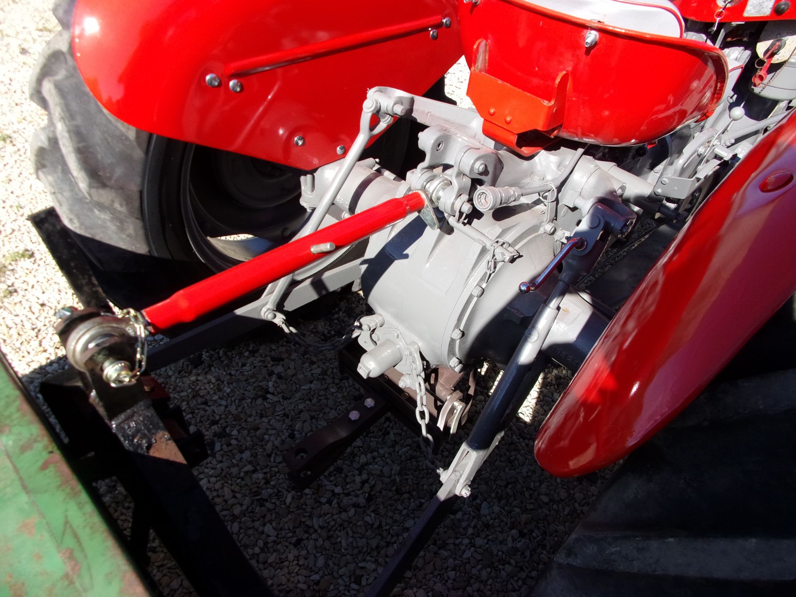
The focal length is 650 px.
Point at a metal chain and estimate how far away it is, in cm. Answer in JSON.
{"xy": [423, 418], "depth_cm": 119.5}
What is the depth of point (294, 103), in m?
1.166
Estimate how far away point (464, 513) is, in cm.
132.7
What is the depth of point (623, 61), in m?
0.945
